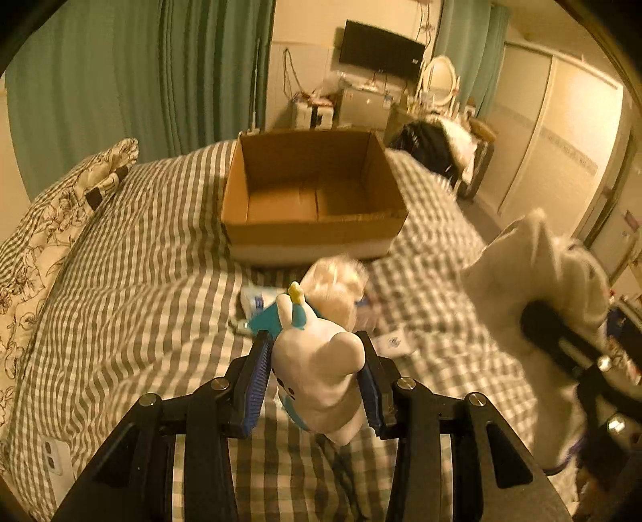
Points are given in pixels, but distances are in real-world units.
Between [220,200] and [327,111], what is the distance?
151.3 centimetres

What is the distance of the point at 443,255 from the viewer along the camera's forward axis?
0.308 metres

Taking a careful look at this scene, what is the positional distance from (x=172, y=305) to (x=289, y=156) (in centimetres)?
29.3

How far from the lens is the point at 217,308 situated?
9.61 inches

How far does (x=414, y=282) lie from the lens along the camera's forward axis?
0.292 metres

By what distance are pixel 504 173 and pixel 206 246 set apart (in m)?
2.636

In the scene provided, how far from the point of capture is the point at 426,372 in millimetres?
194

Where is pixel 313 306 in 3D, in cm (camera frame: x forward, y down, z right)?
(20.7, 2.7, 0.2)

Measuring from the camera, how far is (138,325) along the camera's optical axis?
21.2 centimetres

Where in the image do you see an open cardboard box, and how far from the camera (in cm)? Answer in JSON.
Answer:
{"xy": [313, 233], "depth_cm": 27.1}

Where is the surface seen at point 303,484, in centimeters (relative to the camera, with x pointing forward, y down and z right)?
(12.9, 15.0, -0.6)

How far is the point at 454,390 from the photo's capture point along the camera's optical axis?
0.169 metres

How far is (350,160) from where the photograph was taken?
1.285 ft

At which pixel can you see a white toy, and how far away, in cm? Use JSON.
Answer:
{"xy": [321, 370], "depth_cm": 9.4}

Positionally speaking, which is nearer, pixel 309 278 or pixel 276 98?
pixel 309 278

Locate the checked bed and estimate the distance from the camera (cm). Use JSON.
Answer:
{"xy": [133, 257], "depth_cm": 32.8}

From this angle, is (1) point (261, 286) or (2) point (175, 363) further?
(1) point (261, 286)

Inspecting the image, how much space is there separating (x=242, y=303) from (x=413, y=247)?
0.252 metres

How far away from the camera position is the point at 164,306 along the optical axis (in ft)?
0.746

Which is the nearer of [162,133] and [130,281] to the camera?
[130,281]
